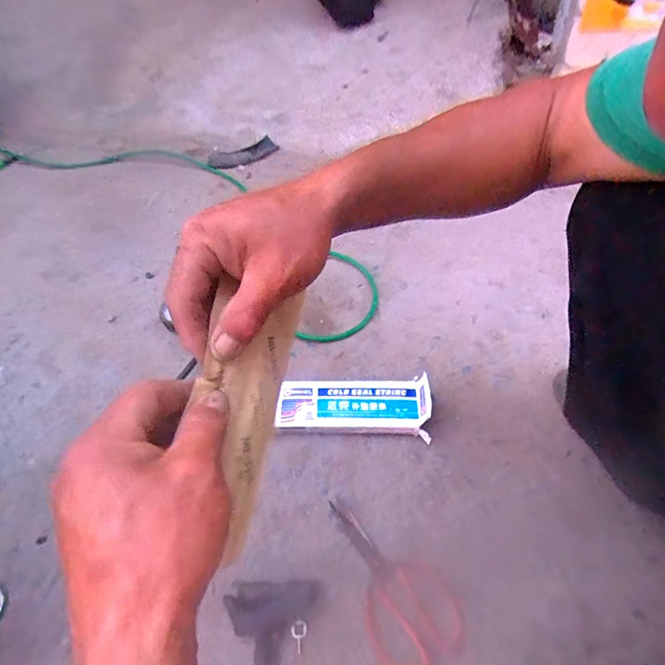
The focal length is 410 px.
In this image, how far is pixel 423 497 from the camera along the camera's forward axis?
1.843 ft

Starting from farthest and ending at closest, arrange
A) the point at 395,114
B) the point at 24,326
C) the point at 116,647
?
1. the point at 395,114
2. the point at 24,326
3. the point at 116,647

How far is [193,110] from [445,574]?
115.2 centimetres

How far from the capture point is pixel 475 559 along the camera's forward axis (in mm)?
515

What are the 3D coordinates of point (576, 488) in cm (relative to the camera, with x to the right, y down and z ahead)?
(33.4, 21.4, 55.4)

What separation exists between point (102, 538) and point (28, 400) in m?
0.679

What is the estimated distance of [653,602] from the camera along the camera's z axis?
1.574 feet

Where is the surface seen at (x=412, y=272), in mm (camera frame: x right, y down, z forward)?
(152, -114, 772)

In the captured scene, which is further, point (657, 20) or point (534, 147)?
point (657, 20)

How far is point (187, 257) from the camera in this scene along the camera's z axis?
0.234m

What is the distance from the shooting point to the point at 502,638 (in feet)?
1.550

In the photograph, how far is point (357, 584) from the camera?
1.660ft

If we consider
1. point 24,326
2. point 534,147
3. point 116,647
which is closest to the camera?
point 116,647

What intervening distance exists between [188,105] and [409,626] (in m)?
1.207

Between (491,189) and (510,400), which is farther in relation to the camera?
(510,400)

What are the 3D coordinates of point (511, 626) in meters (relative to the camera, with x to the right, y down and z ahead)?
(0.211, 0.347, 0.478)

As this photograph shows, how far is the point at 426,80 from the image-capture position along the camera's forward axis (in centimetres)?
104.5

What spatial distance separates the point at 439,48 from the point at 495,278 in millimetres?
748

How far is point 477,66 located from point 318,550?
1.195 m

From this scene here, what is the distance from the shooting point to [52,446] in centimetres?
64.6

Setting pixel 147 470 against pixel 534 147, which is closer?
pixel 147 470

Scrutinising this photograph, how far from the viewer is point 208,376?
244 millimetres

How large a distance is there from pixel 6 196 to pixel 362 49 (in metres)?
0.977
